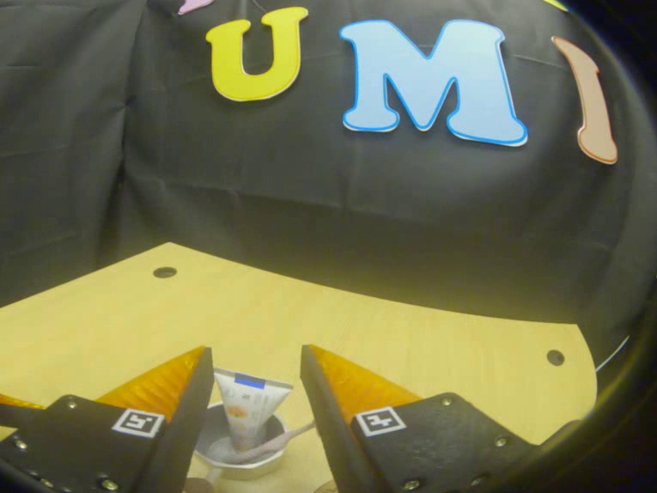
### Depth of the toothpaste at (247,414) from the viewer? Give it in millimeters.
129 mm

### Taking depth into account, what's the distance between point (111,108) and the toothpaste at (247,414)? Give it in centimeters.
99.9 cm

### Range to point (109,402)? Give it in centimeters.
5.9 cm

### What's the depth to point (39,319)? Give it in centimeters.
27.2 cm

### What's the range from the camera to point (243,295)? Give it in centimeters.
50.5 cm

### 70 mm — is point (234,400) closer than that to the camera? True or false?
false

